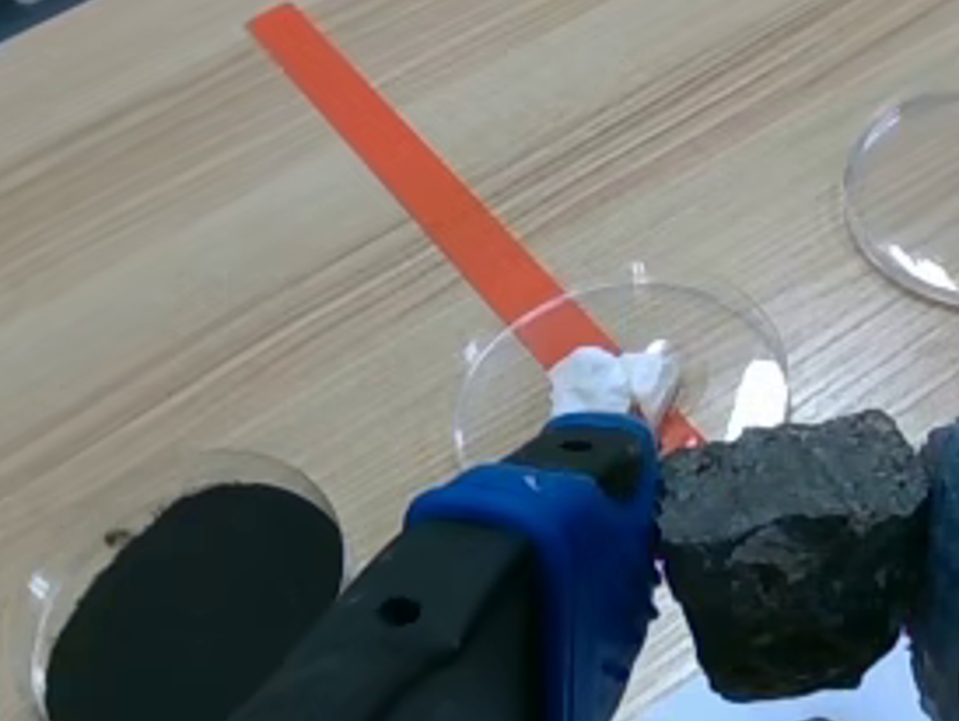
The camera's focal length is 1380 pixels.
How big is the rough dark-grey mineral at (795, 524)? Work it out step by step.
Physical size ≈ 2.7 cm
Opposite edges: (780, 429), (823, 688)
Size in the image = sqrt((823 - 780)^2 + (688 - 429)^2) = 263 px
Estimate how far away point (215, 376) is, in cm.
40.4
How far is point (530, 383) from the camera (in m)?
0.38
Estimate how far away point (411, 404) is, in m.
0.39
